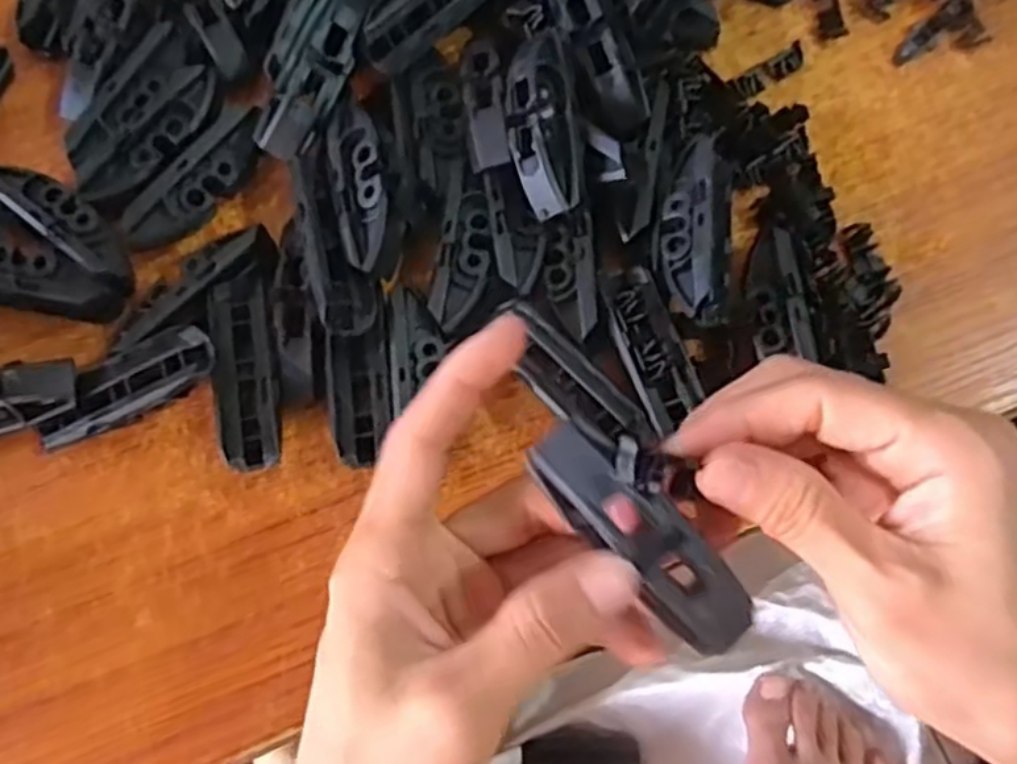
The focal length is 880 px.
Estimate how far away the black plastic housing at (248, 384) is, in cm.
32.4
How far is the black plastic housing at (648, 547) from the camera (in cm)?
21.4
